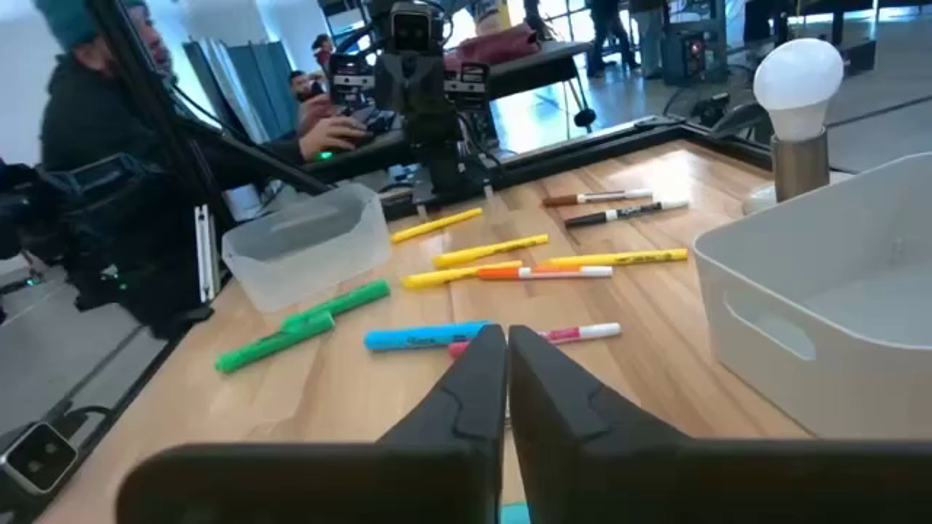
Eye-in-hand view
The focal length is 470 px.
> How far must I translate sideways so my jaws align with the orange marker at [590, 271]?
Roughly 11 centimeters right for the orange marker at [590, 271].
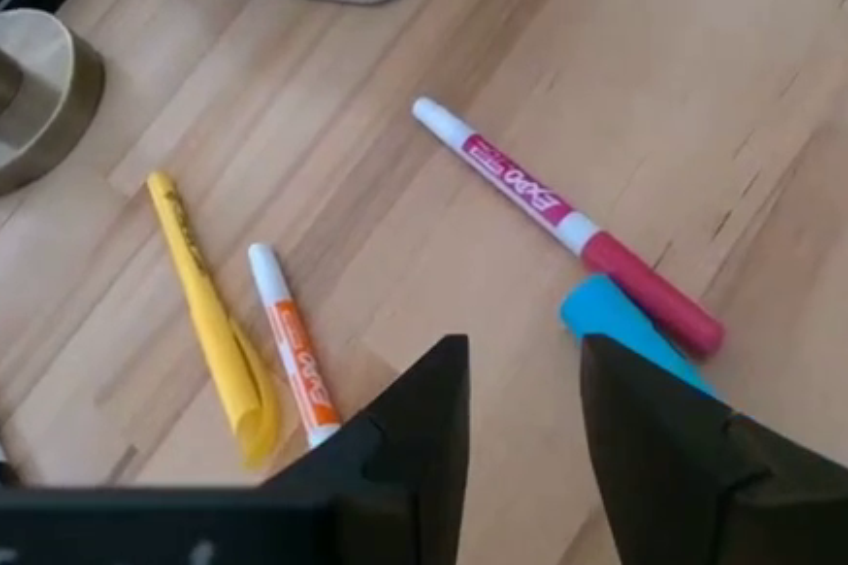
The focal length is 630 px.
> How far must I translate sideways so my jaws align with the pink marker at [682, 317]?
Roughly 5 centimeters right for the pink marker at [682, 317].
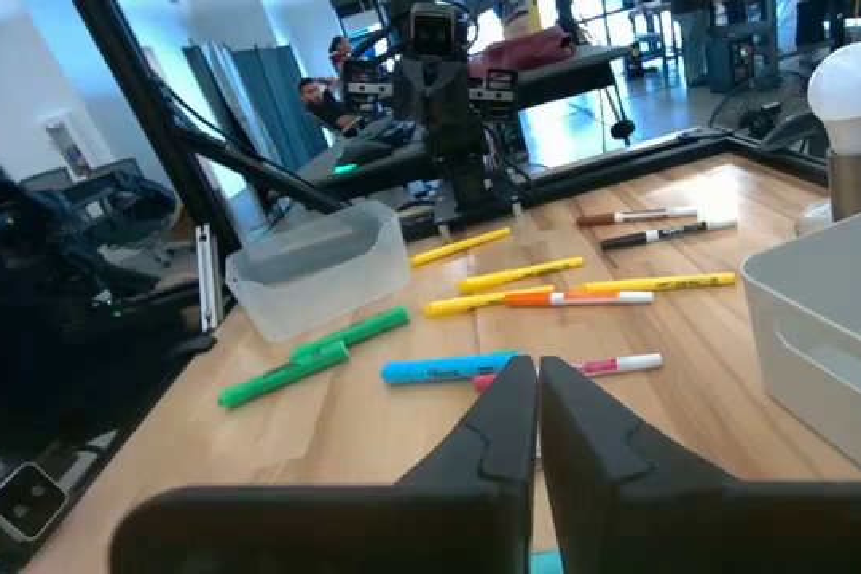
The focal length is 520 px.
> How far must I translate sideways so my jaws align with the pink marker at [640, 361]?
Roughly 9 centimeters right for the pink marker at [640, 361].
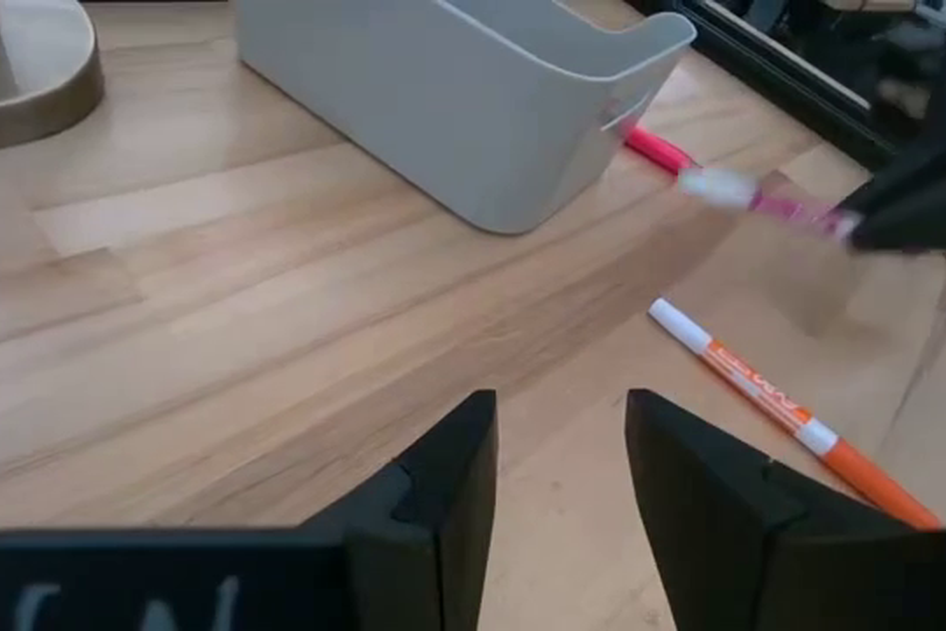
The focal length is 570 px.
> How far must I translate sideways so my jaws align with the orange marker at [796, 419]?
Roughly 10 centimeters right for the orange marker at [796, 419].
